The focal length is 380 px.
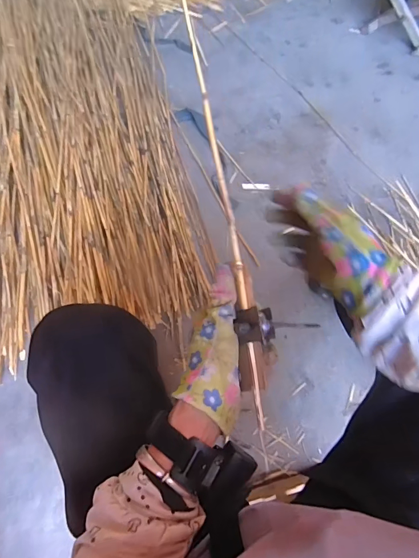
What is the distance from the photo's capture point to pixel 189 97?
4.266 ft

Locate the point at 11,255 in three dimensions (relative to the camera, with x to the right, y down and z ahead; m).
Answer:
(-0.490, -0.056, 0.926)

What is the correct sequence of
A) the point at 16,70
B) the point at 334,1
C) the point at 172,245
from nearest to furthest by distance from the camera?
the point at 172,245 < the point at 16,70 < the point at 334,1

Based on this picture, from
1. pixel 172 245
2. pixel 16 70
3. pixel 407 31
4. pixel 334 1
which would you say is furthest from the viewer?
pixel 334 1

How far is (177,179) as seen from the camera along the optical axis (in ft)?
3.56

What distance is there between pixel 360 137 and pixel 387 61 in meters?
0.35

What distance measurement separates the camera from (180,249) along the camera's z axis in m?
0.97

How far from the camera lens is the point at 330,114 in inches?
50.39

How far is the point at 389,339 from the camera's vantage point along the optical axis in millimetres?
326

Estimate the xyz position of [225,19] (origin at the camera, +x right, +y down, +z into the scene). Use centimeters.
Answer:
(5.5, -95.4, 146.1)

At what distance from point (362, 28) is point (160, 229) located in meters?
1.11

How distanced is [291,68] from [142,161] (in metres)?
0.67

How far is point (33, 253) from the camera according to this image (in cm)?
88.6

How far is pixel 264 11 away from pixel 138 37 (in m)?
0.50

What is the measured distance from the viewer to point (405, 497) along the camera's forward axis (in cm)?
40.2

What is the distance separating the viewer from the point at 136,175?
1.05 m

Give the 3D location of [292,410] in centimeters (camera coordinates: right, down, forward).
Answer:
(18.1, 29.0, 82.1)

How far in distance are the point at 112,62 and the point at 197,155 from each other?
45.5 centimetres

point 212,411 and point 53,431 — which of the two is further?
point 53,431

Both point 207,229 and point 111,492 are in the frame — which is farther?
point 207,229

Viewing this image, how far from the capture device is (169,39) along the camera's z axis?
1408 millimetres

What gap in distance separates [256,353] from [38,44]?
1.35 metres

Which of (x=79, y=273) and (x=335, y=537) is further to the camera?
(x=79, y=273)
